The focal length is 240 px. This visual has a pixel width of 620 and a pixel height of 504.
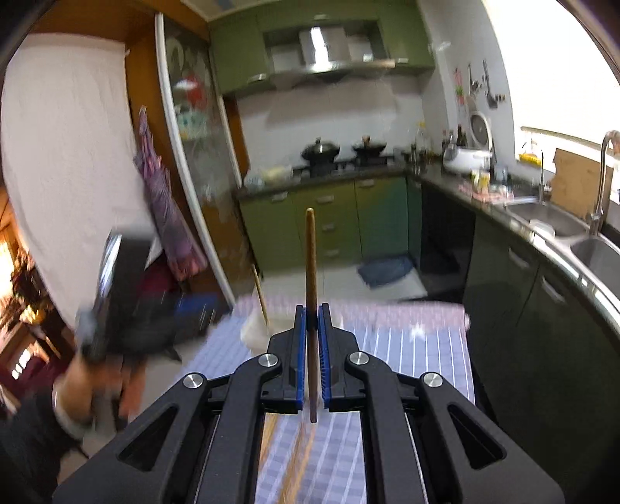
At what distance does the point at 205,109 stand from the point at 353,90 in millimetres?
1287

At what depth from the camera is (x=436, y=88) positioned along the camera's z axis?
1.404m

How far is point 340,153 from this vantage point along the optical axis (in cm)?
203.4

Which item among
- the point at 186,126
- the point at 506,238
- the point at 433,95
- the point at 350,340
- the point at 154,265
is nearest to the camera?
the point at 350,340

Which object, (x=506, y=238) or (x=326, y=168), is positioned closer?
(x=506, y=238)

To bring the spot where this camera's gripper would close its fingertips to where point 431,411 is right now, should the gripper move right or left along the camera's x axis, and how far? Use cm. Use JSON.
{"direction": "right", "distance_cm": 3.6}

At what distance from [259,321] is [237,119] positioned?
2.103m

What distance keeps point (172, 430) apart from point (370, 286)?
71.80 inches

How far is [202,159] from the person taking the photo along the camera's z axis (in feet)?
4.279

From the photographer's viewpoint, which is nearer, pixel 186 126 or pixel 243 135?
pixel 186 126

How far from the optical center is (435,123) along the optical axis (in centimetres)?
163.8

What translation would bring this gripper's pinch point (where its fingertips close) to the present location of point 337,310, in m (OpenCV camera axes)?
(0.071, 0.095, 0.439)

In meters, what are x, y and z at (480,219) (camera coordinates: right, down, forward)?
(0.689, -0.146, 0.767)

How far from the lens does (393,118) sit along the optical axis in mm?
1845

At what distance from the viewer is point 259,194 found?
171.6 centimetres

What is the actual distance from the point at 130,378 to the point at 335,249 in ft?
5.966

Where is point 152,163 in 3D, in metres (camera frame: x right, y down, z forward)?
(-0.854, -0.507, 1.040)

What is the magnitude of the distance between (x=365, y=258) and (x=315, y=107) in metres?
1.408

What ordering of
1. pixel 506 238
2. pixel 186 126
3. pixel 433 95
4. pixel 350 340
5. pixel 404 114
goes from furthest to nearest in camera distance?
1. pixel 404 114
2. pixel 433 95
3. pixel 186 126
4. pixel 506 238
5. pixel 350 340

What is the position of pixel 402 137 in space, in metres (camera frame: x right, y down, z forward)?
(0.890, -1.110, 1.922)

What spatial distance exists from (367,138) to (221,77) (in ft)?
4.134

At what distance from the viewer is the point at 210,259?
1313mm

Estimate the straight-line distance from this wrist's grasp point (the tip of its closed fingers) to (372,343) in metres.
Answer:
0.380

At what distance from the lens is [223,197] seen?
1576 millimetres

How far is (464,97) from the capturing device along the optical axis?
118.2cm

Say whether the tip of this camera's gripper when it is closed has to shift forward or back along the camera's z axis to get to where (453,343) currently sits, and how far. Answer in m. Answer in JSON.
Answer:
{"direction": "forward", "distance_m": 0.265}

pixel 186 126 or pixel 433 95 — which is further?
pixel 433 95
